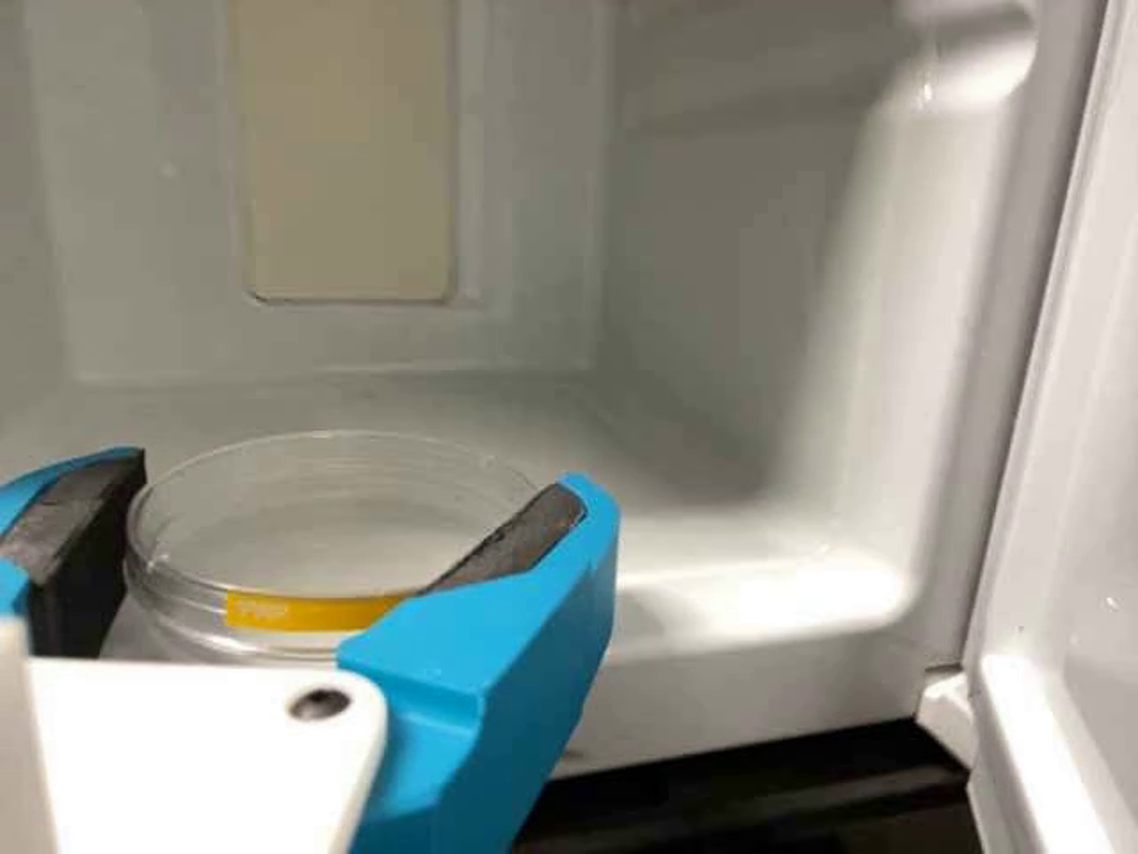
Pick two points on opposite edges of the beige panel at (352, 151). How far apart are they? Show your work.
Physical size ~ 9.9 cm
Edges: (239, 151), (457, 151)
Size in pixels = 457 - 239 = 218 px
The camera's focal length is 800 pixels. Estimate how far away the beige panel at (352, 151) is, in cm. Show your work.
Depth = focal length * physical size / size in pixels = 800 * 9.9 / 218 = 36.3 cm
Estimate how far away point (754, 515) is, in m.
0.250
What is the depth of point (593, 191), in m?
0.406
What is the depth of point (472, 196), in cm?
39.7
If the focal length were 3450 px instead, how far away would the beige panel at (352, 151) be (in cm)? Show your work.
Depth = focal length * physical size / size in pixels = 3450 * 9.9 / 218 = 156.7 cm
